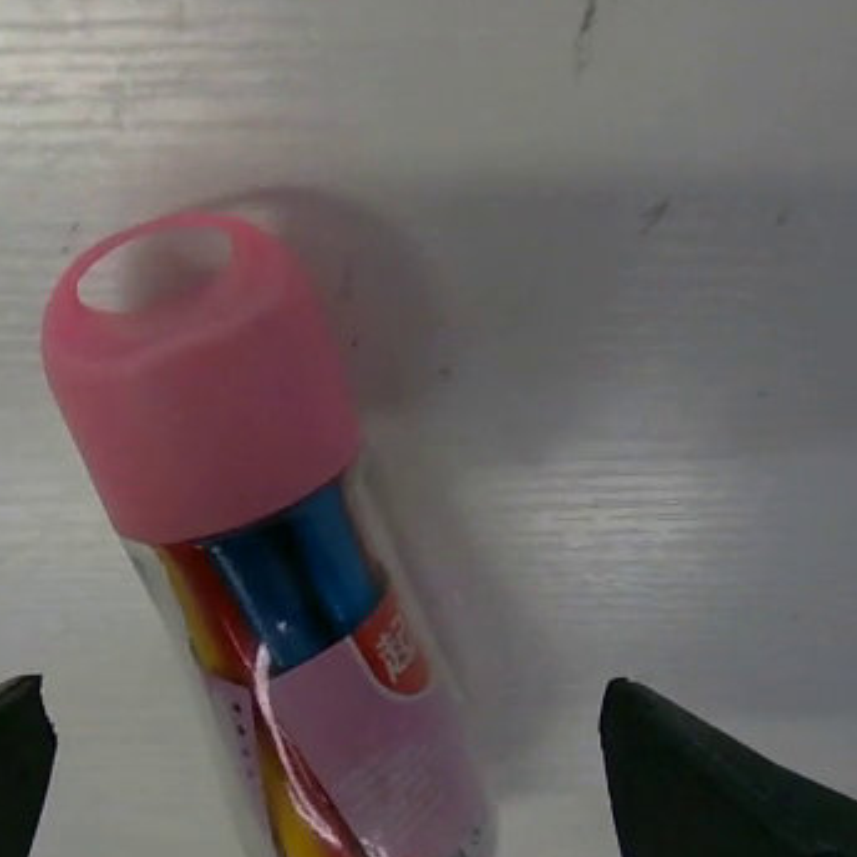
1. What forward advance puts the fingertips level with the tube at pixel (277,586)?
0.017 meters.
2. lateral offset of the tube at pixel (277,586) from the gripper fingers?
Left: 0.007 meters.
